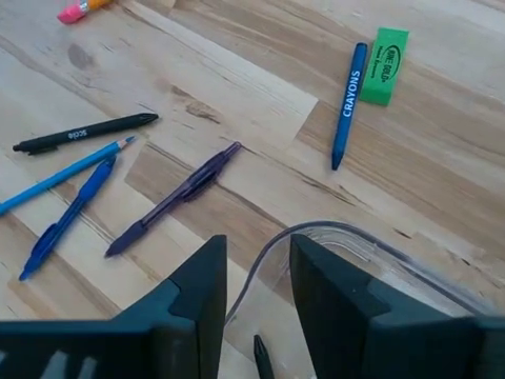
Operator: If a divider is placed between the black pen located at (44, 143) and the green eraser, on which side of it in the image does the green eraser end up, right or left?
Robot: Right.
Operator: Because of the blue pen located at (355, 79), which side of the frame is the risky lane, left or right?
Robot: Right.
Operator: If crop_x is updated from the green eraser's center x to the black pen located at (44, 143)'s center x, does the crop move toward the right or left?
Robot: Left.
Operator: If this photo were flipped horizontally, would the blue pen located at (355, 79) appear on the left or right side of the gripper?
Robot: Left.
